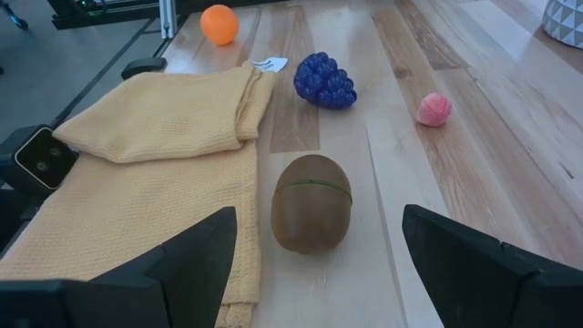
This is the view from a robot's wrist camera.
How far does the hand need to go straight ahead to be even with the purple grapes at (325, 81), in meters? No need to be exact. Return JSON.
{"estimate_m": 0.19}
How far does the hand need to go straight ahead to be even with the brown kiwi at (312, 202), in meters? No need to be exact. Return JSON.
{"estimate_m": 0.06}
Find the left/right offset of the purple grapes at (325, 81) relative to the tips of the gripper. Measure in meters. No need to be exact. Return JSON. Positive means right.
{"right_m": 0.02}
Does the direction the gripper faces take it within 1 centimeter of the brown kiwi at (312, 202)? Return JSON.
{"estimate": false}
